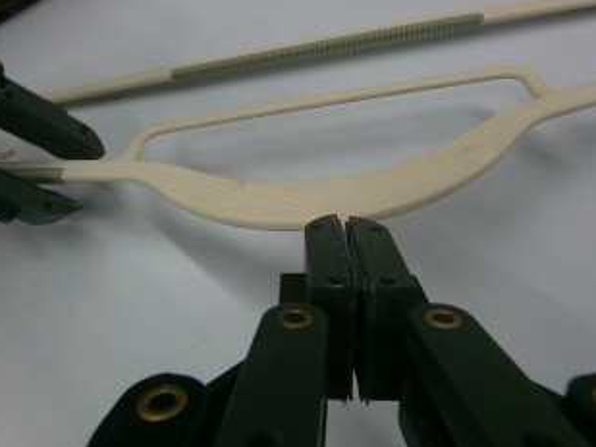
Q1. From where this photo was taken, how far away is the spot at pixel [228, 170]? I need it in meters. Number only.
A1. 0.179

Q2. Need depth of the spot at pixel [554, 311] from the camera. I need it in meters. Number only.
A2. 0.126

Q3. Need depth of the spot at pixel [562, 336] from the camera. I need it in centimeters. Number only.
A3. 12.2

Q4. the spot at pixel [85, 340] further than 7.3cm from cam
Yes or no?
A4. yes

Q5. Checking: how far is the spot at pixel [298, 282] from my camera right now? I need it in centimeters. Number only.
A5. 8.9

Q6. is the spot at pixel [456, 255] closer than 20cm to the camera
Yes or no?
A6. yes

